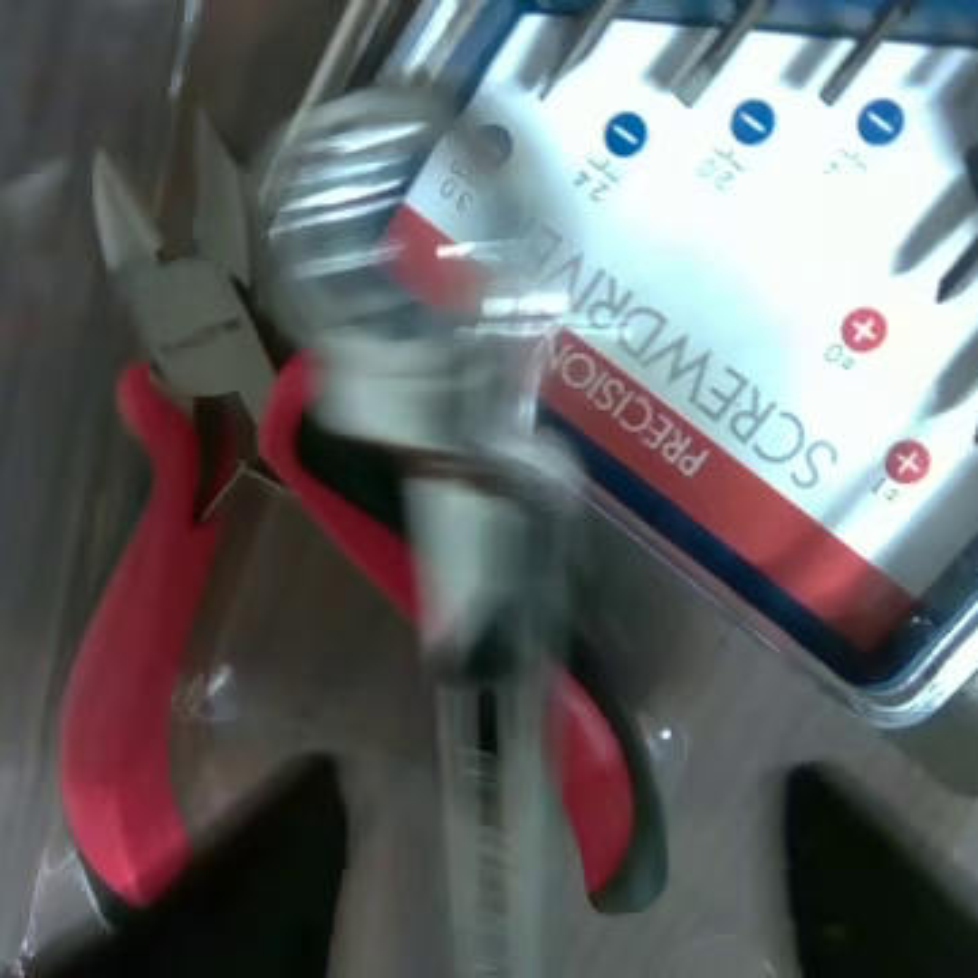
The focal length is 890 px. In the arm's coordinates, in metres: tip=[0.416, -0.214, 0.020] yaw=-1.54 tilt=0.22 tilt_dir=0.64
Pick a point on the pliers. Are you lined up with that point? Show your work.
Pliers: at (221, 354)
Going straight down, the gripper lands at: (564, 788)
Error right in the picture ~ -0.039 m
Error up in the picture ~ 0.046 m
Picture right, in the arm's axes = (cos(yaw), sin(yaw)) = (cos(-1.54), sin(-1.54)) = (0.031, -1.000)
Picture up, in the arm's axes = (-sin(yaw), cos(yaw)) = (1.000, 0.031)
Move = error right * picture right + error up * picture up = -0.039 * (0.031, -1.000) + 0.046 * (1.000, 0.031) = (0.045, 0.040) m
Target = tip + move = (0.416, -0.214) + (0.045, 0.040) = (0.461, -0.174) m
Length of the move = sqrt(0.045**2 + 0.040**2) = 0.060 m
Lined up (within 0.02 m)? 0.060 >= 0.02, so no
